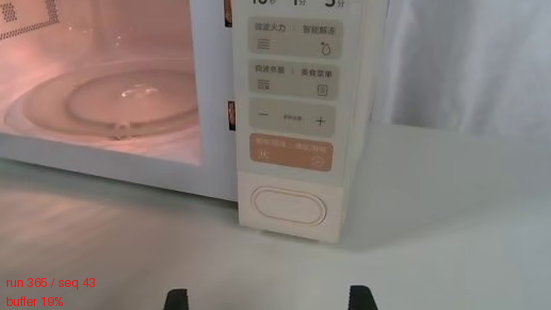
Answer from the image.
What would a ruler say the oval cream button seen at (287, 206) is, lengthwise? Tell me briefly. Somewhere around 0.056 metres.
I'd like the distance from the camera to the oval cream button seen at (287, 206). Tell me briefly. I'd say 0.317 metres.
